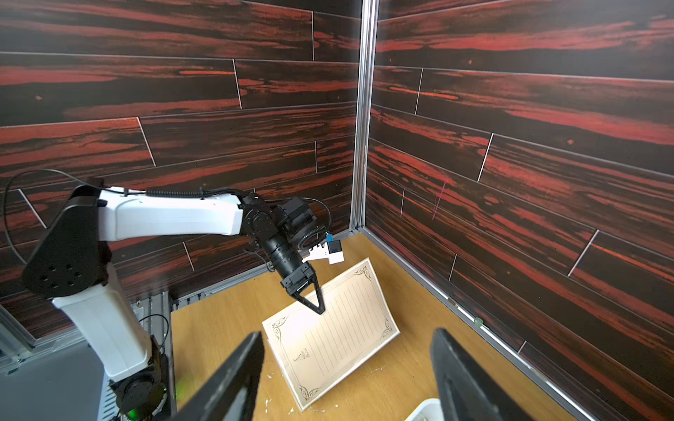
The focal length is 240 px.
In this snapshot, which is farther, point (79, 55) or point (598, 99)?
point (79, 55)

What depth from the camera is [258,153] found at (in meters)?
0.720

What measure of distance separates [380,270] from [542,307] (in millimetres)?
443

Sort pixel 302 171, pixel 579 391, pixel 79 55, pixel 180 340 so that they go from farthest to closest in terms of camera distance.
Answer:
1. pixel 302 171
2. pixel 180 340
3. pixel 579 391
4. pixel 79 55

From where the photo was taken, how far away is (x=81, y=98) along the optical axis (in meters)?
0.473

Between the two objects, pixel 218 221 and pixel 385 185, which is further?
pixel 385 185

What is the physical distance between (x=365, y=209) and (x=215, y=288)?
63.0 cm

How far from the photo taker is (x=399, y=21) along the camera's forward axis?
0.657 meters

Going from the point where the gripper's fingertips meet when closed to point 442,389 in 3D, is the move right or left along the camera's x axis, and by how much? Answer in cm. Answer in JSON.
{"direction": "right", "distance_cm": 4.0}

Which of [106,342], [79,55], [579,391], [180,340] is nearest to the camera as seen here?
[106,342]

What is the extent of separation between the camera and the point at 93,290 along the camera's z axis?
1.068ft

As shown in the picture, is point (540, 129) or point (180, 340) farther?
point (180, 340)

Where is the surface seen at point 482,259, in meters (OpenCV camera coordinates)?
(0.372, 0.125, 0.623)

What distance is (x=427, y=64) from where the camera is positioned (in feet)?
2.031

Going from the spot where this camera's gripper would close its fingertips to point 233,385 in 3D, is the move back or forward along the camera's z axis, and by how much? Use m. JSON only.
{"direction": "back", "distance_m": 0.019}

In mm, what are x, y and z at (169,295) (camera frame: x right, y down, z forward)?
(-539, 254, 738)

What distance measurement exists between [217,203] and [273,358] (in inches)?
16.16

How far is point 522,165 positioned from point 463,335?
442 mm

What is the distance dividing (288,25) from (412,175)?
0.526 metres

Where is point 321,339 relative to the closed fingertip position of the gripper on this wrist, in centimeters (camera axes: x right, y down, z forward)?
(-4.5, 22.5, 43.8)

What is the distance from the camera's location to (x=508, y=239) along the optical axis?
0.554 meters

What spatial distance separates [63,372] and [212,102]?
2.250 ft

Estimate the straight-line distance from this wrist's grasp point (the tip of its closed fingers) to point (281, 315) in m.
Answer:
0.449

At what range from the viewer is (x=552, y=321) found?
1.707ft

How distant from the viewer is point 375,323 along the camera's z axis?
0.593m

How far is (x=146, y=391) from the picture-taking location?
43.5 cm

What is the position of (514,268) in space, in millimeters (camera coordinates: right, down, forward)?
(412, 133, 559)
